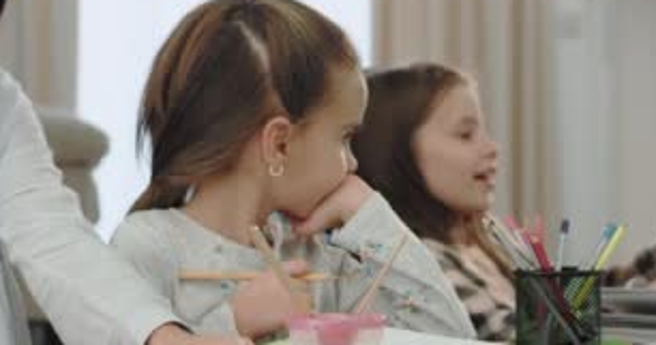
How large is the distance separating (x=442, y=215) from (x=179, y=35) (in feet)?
2.02

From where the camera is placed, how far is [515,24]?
14.7ft

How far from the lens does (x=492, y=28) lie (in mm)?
4450

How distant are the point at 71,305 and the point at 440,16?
3.09m

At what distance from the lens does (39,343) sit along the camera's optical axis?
2247mm

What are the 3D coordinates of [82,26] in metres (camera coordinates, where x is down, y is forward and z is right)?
(-0.39, 4.13, -0.66)

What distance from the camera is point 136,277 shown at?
139cm

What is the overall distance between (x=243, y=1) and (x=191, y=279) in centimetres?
35

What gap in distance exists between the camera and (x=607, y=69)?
469 centimetres

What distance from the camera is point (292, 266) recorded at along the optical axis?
1.47 m

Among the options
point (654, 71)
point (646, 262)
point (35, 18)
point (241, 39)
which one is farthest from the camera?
point (654, 71)

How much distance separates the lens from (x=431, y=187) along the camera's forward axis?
2196 mm

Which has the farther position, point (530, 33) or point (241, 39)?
point (530, 33)

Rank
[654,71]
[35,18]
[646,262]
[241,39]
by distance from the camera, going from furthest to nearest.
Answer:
[654,71] → [35,18] → [646,262] → [241,39]

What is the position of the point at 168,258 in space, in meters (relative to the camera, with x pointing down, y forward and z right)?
(0.09, 1.63, -0.17)

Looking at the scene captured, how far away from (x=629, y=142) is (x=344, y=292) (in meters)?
3.09

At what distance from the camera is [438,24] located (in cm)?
438

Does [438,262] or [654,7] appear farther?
[654,7]

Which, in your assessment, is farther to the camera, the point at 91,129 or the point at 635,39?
the point at 635,39

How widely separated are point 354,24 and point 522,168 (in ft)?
2.14

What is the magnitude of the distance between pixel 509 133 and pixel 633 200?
20.2 inches

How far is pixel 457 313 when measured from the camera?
5.74 feet

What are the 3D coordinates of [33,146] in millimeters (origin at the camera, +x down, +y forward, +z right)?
(-28, 1665, -318)
